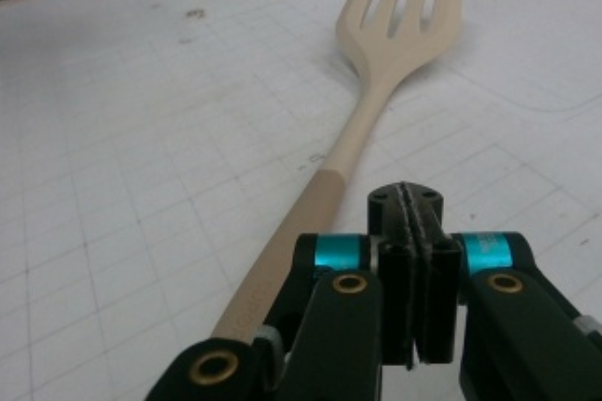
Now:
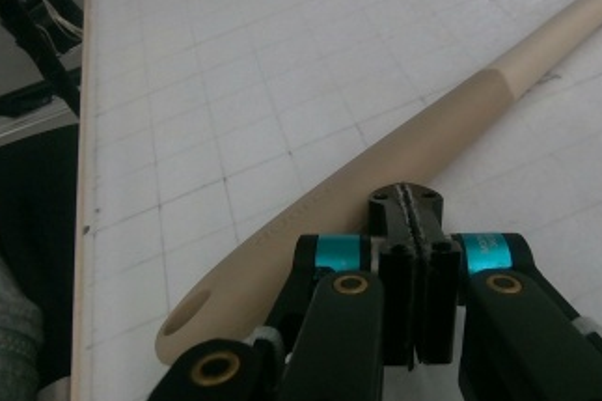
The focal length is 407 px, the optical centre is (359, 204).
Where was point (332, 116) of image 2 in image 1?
[172, 194]
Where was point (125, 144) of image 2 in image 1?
out of view
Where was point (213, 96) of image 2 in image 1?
[80, 188]
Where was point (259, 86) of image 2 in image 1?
[119, 179]
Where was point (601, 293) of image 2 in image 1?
hidden
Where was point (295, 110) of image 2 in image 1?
[145, 193]
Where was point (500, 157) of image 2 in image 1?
[283, 208]
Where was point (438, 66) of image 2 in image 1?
[250, 156]
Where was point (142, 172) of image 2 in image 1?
[13, 249]
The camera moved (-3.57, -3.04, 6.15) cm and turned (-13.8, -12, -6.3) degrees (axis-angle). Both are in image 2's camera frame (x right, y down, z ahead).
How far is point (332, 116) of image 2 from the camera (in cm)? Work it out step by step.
In image 1: (172, 194)
Lens distortion: small
Corrected for the turn = (172, 194) rotated by (13.8, 12, 6.3) degrees = (270, 82)
Shift in x = 270 - 332 = -62 px
Pixels from centre = 270 - 359 = -89 px
Depth = (focal length · move right - pixels from centre · move ahead) / shift = (407 · (-3.57) - (-89) · 6.15) / (-62) = (-1452.99 - (-547.35)) / (-62) = -905.64 / (-62) = 14.6 cm
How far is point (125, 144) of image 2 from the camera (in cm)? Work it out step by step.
In image 1: out of view, so can't triangulate
Depth ≈ 15.4 cm
